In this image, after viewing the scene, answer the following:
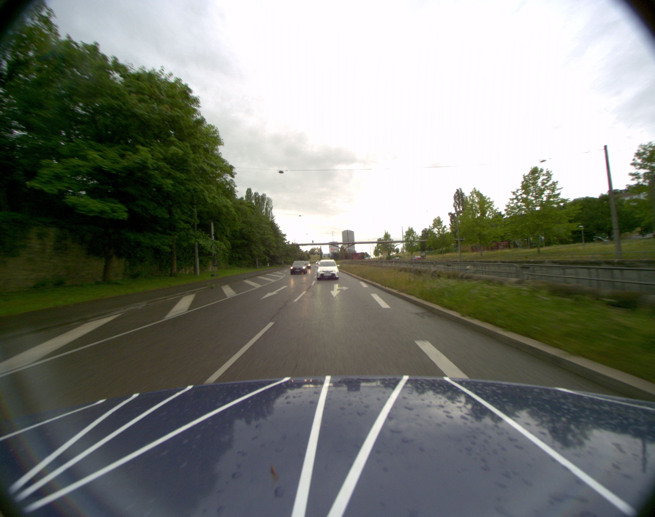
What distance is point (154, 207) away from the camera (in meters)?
12.9

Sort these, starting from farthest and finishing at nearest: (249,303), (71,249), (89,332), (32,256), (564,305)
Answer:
(71,249)
(32,256)
(249,303)
(89,332)
(564,305)

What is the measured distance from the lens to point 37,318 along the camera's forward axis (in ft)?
23.3

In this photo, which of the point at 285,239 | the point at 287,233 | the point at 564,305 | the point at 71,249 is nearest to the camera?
the point at 564,305

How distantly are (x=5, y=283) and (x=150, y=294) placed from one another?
5.69m

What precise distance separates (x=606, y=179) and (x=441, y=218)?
3720 centimetres

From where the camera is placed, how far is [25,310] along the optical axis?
25.1 ft

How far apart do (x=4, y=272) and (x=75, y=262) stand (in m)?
3.07

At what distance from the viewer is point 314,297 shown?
10.3 m

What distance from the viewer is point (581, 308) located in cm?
460

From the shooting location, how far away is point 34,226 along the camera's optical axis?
1104 centimetres

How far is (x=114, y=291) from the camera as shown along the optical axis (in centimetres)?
1260

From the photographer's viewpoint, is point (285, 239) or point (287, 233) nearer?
point (285, 239)

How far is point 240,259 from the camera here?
3976 cm

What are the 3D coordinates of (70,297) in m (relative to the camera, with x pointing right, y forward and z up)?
(-11.50, 10.25, -1.61)

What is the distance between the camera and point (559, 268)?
16596 mm

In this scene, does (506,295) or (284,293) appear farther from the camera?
(284,293)

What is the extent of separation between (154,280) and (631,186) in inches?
1770

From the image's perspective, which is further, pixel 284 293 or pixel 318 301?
pixel 284 293

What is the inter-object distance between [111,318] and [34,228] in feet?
29.9

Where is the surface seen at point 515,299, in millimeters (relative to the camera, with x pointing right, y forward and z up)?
(4663, 5757, -958)

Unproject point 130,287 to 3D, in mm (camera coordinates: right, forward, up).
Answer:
(-11818, 13696, -1601)

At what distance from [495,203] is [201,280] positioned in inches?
2044
